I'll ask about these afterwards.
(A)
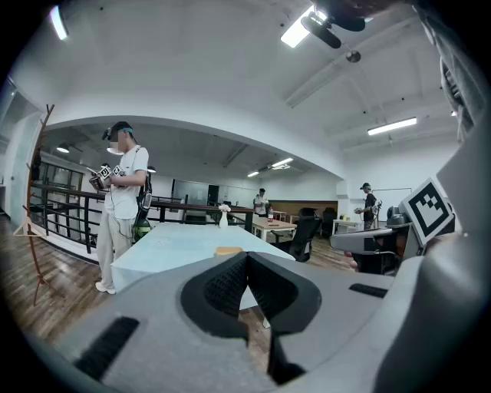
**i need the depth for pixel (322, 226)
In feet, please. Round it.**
13 ft

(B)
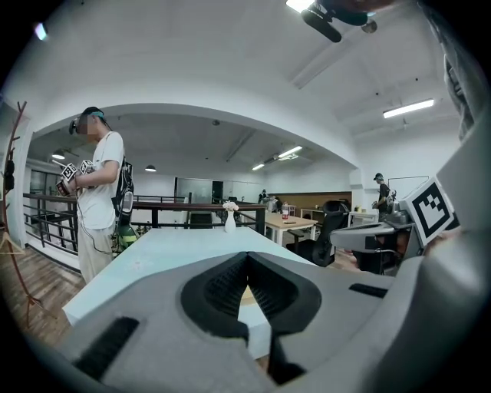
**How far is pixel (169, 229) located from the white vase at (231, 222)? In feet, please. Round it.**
2 ft

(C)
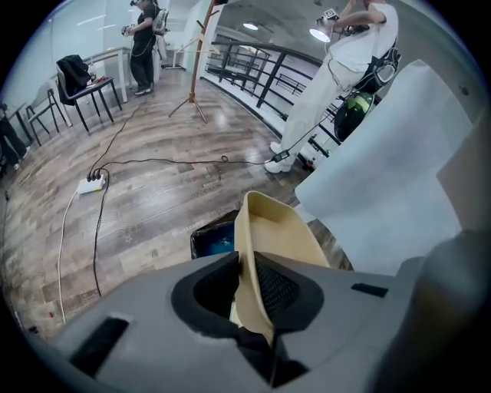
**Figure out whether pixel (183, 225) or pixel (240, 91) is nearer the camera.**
pixel (183, 225)

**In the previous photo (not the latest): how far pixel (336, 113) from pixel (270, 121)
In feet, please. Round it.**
8 ft

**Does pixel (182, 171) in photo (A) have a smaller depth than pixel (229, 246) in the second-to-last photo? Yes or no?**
no

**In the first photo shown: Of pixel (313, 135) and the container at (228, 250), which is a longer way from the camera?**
pixel (313, 135)

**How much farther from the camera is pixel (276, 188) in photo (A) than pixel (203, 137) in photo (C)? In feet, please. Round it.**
17 ft

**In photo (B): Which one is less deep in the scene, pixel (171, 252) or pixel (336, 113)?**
pixel (171, 252)

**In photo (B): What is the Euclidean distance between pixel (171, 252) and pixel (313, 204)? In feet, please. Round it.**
17 ft

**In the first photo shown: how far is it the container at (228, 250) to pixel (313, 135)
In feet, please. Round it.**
11 ft

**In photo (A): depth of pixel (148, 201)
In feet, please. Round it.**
3 ft

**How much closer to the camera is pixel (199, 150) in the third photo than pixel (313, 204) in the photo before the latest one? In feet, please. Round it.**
12 ft

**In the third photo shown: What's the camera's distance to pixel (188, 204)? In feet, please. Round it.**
2 ft

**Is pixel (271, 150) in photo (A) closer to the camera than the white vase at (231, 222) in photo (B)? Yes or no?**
no

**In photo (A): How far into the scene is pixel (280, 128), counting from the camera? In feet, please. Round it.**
7 ft

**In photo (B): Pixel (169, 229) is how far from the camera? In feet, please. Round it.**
3 ft

